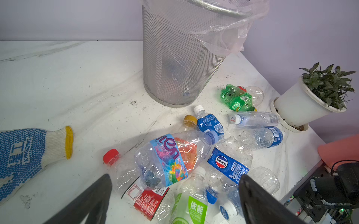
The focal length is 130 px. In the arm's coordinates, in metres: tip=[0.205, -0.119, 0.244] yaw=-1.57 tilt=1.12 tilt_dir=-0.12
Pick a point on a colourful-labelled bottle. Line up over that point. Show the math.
Colourful-labelled bottle: at (168, 157)
Going straight down, the gripper lands at: (151, 199)
Gap right in the picture: about 0.024 m
Gap up in the picture: about 0.063 m
Picture right, in the arm's axes = (cos(yaw), sin(yaw)) = (cos(-1.57), sin(-1.57)) = (0.001, -1.000)
Picture up, in the arm's axes = (-sin(yaw), cos(yaw)) = (1.000, 0.001)
Move = gap right * picture right + gap up * picture up = 0.024 * (0.001, -1.000) + 0.063 * (1.000, 0.001) = (0.063, -0.024) m
Goal = tip + move = (0.205, -0.119) + (0.063, -0.024) = (0.268, -0.143) m
Length of the move = sqrt(0.063^2 + (-0.024)^2) = 0.067 m
Lined up before the move (within 0.02 m)? 0.067 >= 0.02, so no
